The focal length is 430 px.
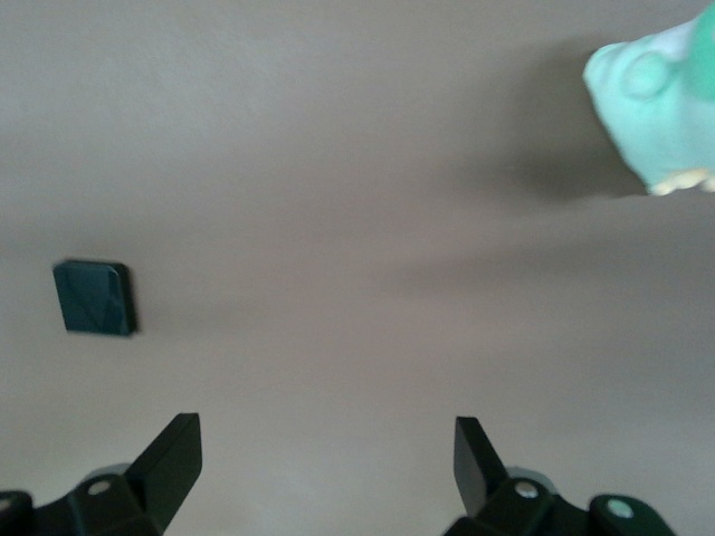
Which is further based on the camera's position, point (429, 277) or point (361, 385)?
point (361, 385)

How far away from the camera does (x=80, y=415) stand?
1.731 feet

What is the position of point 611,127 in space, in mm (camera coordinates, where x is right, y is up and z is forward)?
(199, 113, 340)

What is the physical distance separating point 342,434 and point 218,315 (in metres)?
0.200

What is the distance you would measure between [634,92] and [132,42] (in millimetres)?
402

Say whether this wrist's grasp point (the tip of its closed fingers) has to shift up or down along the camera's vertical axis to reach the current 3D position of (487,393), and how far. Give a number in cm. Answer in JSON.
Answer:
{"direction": "down", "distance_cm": 7.6}

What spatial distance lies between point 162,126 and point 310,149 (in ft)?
0.457

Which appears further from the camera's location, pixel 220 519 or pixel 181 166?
pixel 220 519

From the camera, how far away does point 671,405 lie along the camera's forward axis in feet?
1.503

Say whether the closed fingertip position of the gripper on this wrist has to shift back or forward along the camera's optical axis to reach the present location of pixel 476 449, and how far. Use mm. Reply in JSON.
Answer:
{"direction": "back", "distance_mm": 40}

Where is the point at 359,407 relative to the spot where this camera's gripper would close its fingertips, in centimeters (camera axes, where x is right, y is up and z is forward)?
(1.0, -9.6, 32.6)

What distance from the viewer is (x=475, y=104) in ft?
1.218

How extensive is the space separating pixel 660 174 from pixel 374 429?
378mm

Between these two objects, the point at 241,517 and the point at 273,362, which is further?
the point at 241,517

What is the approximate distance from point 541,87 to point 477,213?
0.118m

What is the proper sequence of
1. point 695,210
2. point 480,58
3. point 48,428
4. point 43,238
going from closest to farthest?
point 480,58
point 695,210
point 43,238
point 48,428

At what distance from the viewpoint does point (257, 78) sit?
0.378 meters

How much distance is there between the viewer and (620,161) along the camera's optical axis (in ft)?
1.241

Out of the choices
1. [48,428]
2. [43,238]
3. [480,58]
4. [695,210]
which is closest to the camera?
[480,58]

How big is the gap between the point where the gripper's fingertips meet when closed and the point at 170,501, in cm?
5.9

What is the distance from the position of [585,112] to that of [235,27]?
30.8 cm

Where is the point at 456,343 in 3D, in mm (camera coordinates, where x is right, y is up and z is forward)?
(100, -77, 452)

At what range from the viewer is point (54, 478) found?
568 millimetres

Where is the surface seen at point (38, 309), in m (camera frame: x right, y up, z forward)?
(-0.361, -0.045, 0.480)

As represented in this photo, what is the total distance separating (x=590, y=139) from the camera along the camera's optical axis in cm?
37.4

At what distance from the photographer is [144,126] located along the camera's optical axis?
40.0cm

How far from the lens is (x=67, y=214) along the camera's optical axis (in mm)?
437
